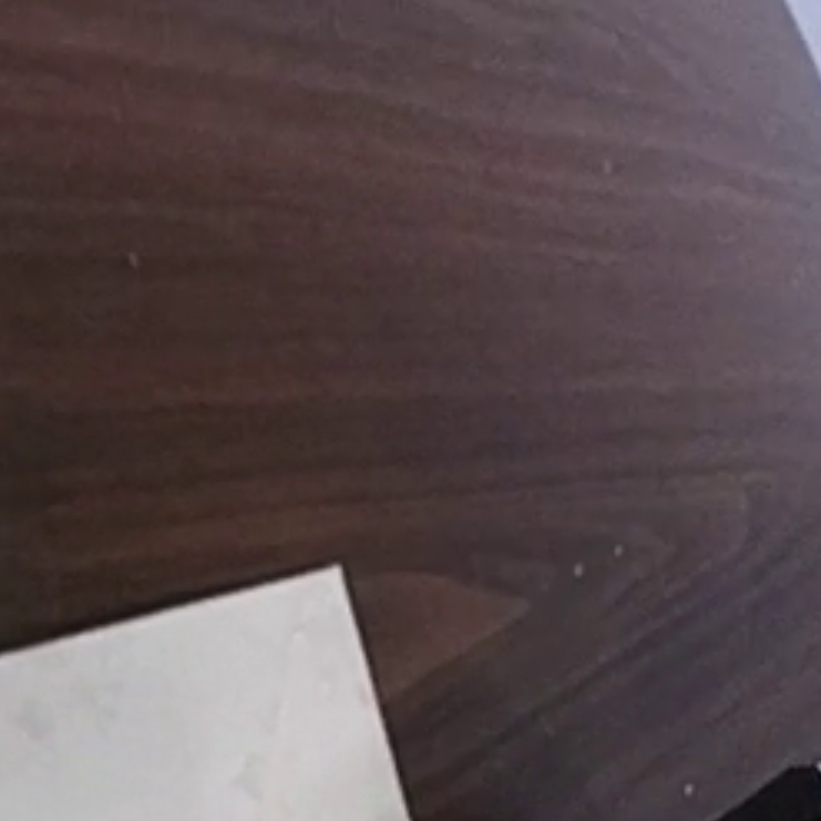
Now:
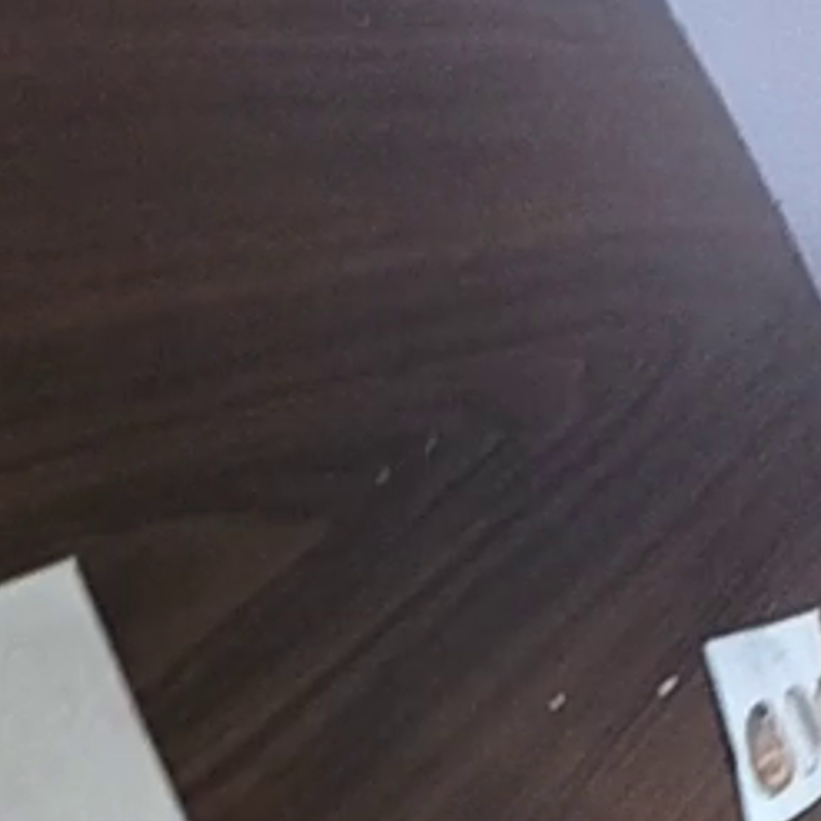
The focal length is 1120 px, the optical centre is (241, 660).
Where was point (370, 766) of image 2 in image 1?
[537, 808]
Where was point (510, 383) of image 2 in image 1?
[688, 506]
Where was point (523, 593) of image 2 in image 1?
[675, 689]
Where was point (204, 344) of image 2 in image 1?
[456, 430]
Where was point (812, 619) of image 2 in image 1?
out of view
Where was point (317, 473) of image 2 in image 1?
[529, 556]
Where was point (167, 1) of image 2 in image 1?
[453, 124]
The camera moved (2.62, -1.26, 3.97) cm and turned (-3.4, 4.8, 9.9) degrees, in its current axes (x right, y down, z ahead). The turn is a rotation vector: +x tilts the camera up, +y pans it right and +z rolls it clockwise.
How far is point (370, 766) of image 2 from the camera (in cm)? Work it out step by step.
In image 1: (537, 808)
Lens distortion: too large to triangulate
Depth by eye ≈ 22.8 cm
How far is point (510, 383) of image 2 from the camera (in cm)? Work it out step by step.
In image 1: (688, 506)
Lens distortion: too large to triangulate
Depth by eye ≈ 29.9 cm
